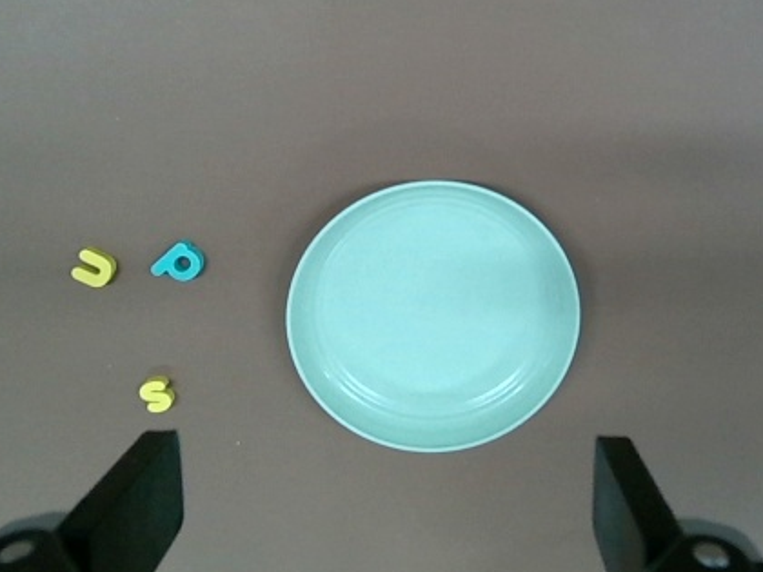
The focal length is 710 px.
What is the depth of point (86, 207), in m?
0.472
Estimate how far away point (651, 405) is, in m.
0.522
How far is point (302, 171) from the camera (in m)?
0.470
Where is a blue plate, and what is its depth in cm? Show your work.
Location: (433, 305)
Opposite edges: (287, 316), (578, 316)
Span in pixels = 578 − 287 = 291 px
True span ≈ 19.6 cm
Distance from the camera = focal length × true span ÷ span in pixels = 710 × 19.6 ÷ 291 = 47.8 cm
